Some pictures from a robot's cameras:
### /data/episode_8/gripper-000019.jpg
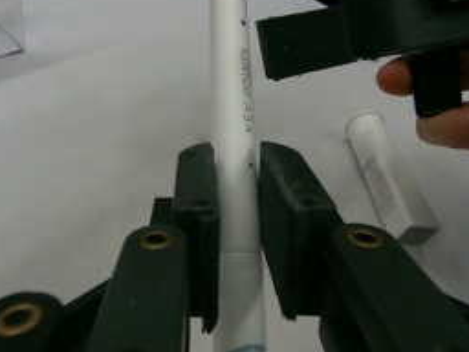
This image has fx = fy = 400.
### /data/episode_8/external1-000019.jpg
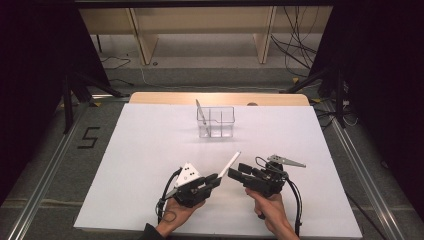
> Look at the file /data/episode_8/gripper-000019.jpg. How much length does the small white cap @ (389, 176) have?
3.6 inches.
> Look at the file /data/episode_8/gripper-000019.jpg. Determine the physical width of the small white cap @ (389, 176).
0.9 inches.
